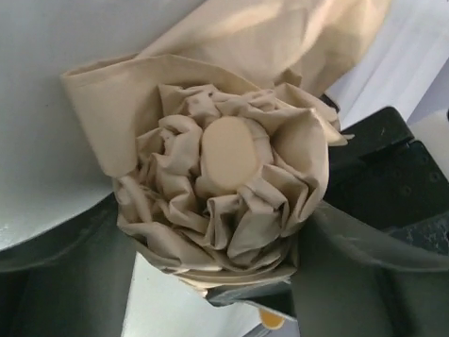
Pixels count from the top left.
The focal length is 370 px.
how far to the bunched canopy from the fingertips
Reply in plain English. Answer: The gap from the gripper tips to the bunched canopy is around 2.0 inches.
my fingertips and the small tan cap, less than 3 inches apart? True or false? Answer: true
